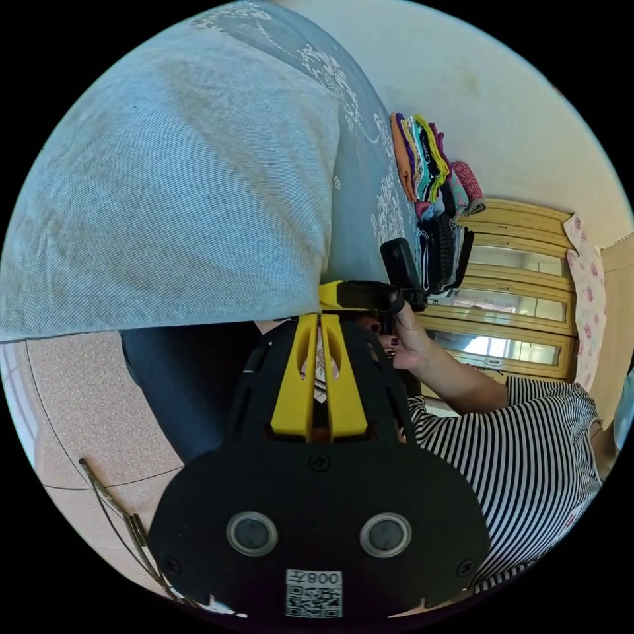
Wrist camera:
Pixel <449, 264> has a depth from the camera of 44.3 in.
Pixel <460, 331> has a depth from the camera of 67.3 in.
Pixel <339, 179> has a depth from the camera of 12.3 in.
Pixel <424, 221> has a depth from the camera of 48.8 in.
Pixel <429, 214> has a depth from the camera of 47.7 in.
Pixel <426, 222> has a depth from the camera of 48.1 in.
